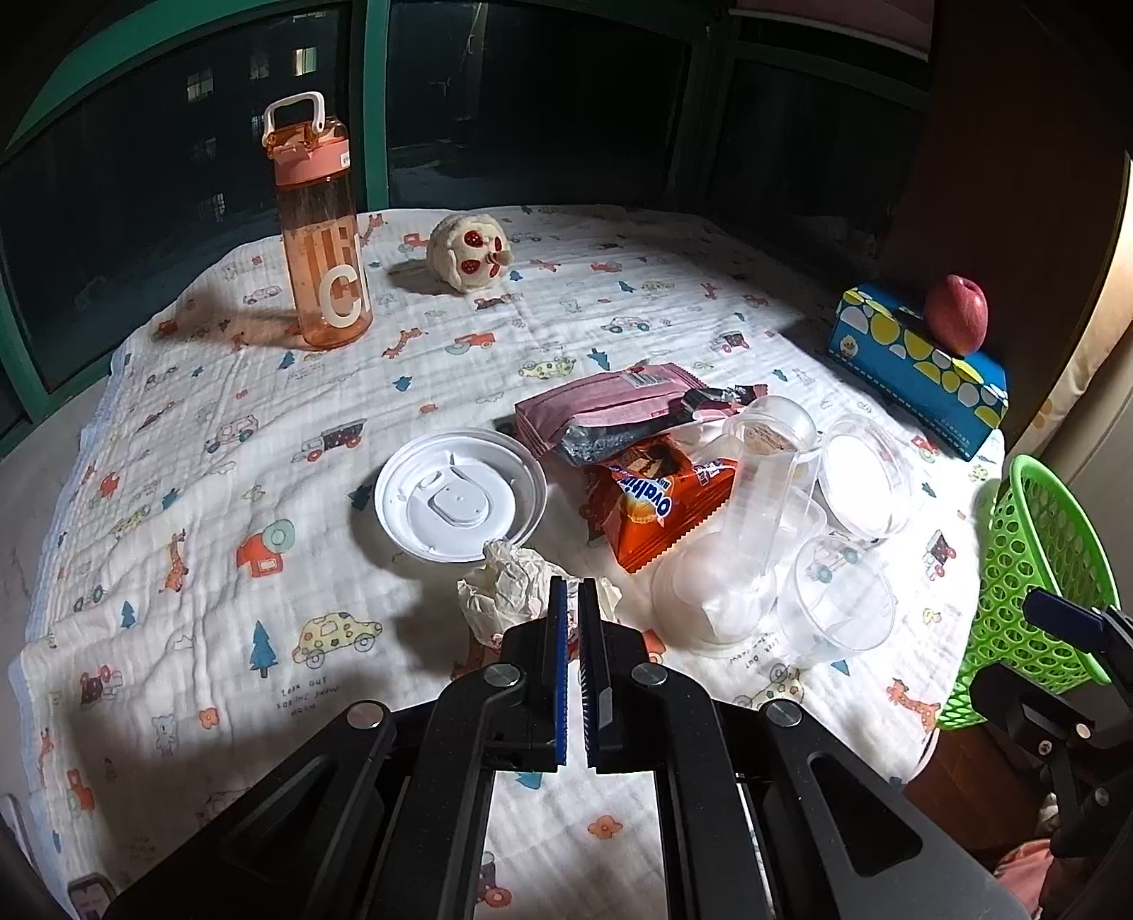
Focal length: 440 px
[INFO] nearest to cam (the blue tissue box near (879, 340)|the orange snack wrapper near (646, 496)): The orange snack wrapper
